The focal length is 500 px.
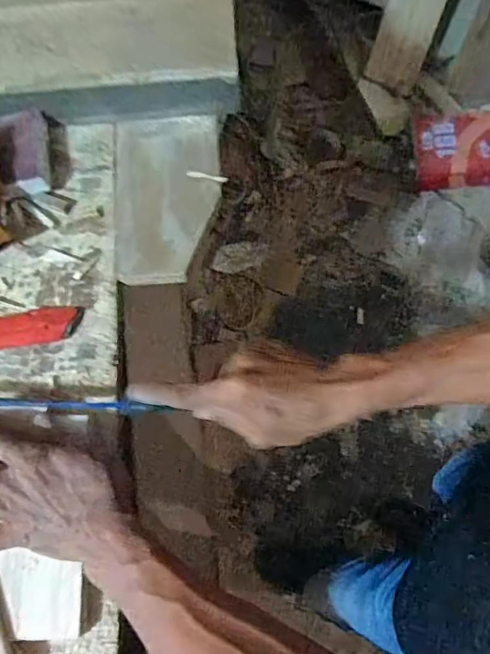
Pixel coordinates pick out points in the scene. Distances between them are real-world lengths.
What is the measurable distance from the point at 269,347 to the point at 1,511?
1058mm

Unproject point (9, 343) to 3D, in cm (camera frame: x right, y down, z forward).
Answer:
(-20.5, 1.8, 44.3)

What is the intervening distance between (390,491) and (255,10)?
141.1 cm

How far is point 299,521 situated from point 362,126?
1.125 metres

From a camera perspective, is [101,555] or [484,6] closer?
[101,555]

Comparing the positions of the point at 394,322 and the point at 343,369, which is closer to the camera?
the point at 343,369

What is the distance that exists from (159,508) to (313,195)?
3.190 feet

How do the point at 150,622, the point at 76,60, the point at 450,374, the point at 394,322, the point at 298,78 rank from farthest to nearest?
the point at 298,78 → the point at 394,322 → the point at 76,60 → the point at 450,374 → the point at 150,622

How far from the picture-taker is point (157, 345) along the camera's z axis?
129.9cm

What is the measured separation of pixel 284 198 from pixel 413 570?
1.164 metres

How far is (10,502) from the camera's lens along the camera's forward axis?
0.355m

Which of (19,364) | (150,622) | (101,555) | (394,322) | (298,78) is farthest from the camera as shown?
(298,78)

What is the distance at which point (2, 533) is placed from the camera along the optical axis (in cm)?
35.8

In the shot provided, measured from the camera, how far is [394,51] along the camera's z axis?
5.434 ft

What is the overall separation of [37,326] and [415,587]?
497 millimetres

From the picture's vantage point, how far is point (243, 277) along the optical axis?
141.4 centimetres

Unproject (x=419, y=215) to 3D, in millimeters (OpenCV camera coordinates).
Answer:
(500, -302, 1494)

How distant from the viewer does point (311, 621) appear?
103.9 cm

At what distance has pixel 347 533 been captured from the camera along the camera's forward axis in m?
1.167

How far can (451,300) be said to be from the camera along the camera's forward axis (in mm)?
1404

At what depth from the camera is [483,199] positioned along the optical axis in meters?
1.513

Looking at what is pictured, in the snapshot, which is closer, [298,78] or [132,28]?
[132,28]

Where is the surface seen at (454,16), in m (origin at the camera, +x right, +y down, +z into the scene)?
(0.617, -0.885, 1.632)
